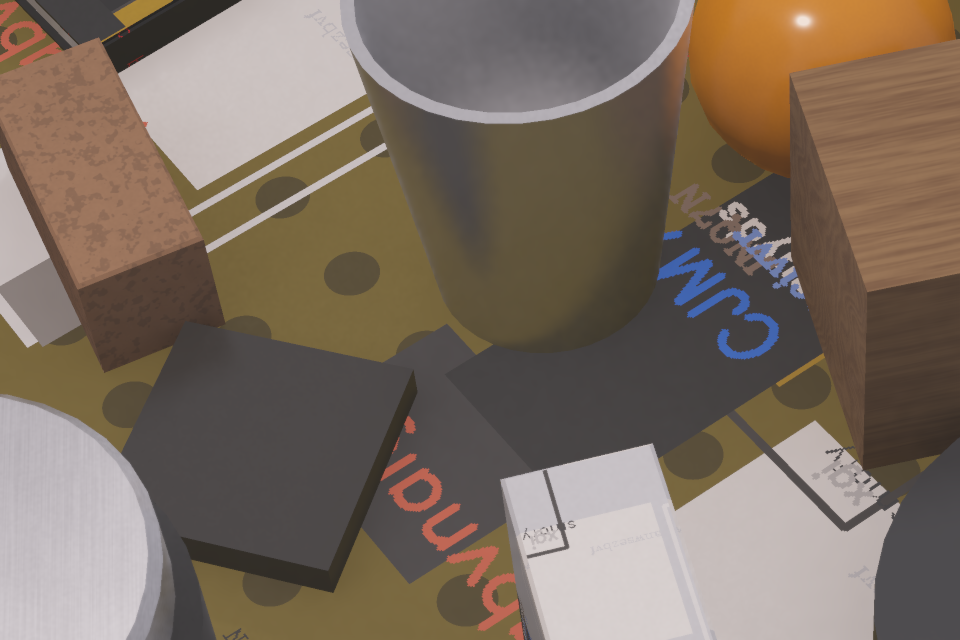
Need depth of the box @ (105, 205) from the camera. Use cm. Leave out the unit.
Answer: 65.2
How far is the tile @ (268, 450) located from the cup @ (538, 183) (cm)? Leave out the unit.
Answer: 9.1
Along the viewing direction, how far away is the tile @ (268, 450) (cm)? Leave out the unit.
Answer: 63.4
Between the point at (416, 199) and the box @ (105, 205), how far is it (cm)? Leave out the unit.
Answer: 7.7
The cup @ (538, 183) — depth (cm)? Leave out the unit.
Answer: 59.6
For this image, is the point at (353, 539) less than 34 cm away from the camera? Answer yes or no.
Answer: no
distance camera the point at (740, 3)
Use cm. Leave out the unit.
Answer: 64.6
